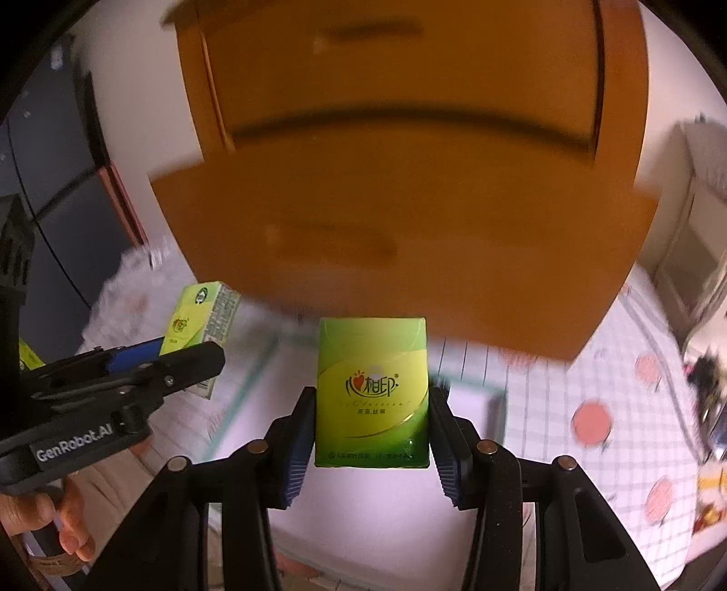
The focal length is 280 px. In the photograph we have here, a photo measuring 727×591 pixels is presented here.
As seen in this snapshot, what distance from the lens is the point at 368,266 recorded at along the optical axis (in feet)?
0.610

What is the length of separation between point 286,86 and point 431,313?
10.06 inches

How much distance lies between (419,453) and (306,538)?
0.220 metres

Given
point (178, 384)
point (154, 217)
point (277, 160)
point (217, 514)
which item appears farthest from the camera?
point (154, 217)

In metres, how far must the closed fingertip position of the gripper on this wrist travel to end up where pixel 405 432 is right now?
0.037

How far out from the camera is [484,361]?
333 millimetres

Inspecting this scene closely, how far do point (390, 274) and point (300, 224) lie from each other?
7.0 cm

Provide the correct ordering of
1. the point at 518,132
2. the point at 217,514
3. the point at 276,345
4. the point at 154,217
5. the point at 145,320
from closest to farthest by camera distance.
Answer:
the point at 518,132
the point at 217,514
the point at 276,345
the point at 145,320
the point at 154,217

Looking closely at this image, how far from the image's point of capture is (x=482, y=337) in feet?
0.652

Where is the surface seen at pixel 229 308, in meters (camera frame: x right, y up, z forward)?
(-0.075, 0.006, 0.137)

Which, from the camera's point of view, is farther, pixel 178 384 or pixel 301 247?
pixel 301 247

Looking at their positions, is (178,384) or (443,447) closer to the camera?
(443,447)

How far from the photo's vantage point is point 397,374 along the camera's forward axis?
0.101 m

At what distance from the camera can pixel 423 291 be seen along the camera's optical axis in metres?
0.186

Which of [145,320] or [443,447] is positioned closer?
[443,447]

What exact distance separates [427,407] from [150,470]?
391mm

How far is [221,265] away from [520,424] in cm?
36.3

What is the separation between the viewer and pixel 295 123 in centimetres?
22.7

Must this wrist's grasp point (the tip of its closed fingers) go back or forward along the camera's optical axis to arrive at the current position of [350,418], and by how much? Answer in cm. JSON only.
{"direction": "back", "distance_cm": 3.1}

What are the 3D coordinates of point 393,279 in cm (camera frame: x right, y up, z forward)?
(1.7, 2.7, 18.7)

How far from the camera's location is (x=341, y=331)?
11.3cm

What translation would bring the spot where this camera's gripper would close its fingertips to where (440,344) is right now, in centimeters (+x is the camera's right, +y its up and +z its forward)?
(9.4, 0.4, 22.8)

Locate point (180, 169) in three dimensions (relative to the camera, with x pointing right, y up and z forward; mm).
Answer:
(-152, 121, 163)

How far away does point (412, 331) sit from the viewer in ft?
0.362

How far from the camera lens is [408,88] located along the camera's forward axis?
0.170 metres

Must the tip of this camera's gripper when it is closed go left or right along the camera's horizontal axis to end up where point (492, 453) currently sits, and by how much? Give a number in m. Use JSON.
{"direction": "right", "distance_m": 0.034}
